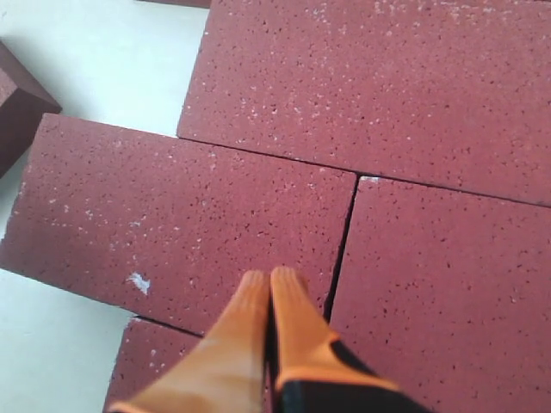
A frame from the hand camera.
deeper object, the spot at <235, 96> vs the spot at <74, 27> ... spot at <74, 27>
the spot at <41, 88>/the spot at <427, 129> closer to camera ... spot at <427, 129>
the spot at <539, 55> camera depth (centimeters) ... 24.3
the spot at <211, 212> depth (from camera) (centimeters) ... 27.8
